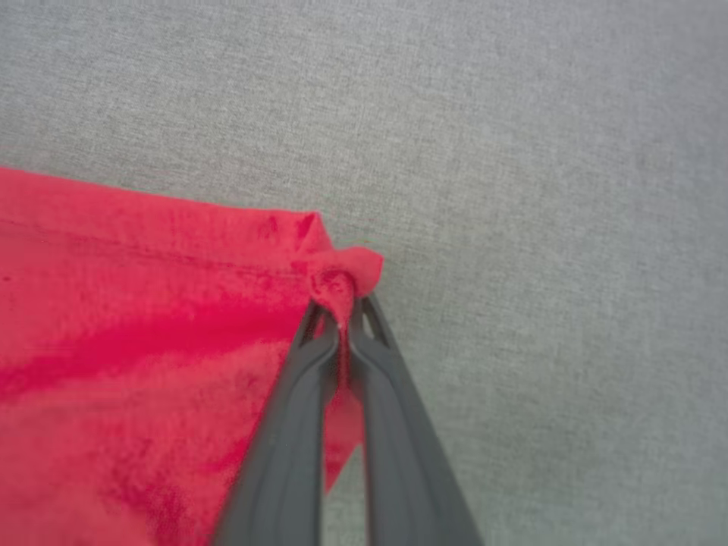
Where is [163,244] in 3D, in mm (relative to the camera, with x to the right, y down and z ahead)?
(-80, -11, 143)

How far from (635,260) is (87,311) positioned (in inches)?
9.46

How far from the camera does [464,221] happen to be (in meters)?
0.171

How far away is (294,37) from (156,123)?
3.15 inches

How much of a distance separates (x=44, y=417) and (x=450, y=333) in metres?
0.165

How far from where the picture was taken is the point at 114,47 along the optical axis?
0.168 m

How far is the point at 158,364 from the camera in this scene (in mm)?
139

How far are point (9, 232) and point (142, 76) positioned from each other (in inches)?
3.58

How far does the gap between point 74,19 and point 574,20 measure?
265 mm

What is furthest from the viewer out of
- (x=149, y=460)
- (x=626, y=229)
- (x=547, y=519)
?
(x=626, y=229)

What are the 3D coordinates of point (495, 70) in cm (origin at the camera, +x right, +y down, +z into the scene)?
(6.6, -10.3, 19.1)

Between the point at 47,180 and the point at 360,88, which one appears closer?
the point at 47,180

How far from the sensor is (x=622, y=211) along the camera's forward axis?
0.183 m

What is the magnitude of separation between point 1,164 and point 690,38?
14.62 inches

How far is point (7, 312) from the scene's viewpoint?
0.137m

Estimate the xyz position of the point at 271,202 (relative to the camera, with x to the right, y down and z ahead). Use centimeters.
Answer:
(-4.1, -3.1, 16.1)

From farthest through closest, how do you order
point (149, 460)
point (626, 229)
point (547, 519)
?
point (626, 229) > point (547, 519) > point (149, 460)

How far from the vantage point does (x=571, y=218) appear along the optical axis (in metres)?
0.179

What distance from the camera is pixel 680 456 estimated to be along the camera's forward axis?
0.168 m

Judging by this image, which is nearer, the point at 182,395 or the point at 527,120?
the point at 182,395

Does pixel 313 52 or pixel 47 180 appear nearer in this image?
pixel 47 180

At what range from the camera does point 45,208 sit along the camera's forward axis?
0.137m

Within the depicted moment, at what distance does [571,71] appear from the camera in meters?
0.198
